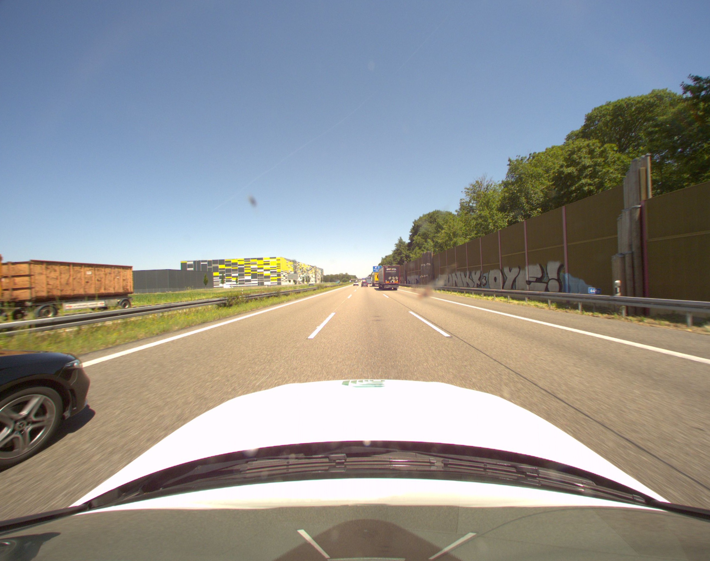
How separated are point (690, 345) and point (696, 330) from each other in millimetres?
2329

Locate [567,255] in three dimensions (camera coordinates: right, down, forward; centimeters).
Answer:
(1303, -148, 1666)

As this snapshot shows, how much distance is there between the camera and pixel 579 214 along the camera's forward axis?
51.5ft

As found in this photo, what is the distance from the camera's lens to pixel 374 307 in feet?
50.6

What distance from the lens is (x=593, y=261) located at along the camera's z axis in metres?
14.8

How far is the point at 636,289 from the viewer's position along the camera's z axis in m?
10.8

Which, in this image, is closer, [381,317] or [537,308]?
[381,317]

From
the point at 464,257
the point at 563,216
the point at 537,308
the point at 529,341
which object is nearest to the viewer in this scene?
the point at 529,341

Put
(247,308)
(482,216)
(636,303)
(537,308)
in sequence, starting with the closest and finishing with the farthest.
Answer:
(636,303) < (537,308) < (247,308) < (482,216)

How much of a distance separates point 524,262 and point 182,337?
22.9m

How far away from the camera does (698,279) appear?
9025 mm

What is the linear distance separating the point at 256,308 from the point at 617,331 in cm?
1619

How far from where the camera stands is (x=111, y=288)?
21.3m

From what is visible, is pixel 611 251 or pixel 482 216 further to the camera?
pixel 482 216

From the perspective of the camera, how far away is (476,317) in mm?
10429

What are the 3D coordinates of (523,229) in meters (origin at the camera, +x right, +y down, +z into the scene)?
(13.02, -3.84, 21.15)

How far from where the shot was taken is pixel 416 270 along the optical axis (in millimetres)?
57258

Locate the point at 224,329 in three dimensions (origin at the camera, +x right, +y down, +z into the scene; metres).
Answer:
(-4.56, 1.68, 8.94)

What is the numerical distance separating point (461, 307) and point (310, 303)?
10173 mm

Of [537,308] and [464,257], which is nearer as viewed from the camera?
[537,308]

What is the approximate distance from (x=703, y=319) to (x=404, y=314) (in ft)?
31.9

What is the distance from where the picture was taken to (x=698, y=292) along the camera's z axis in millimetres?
9062

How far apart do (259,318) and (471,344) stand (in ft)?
29.2
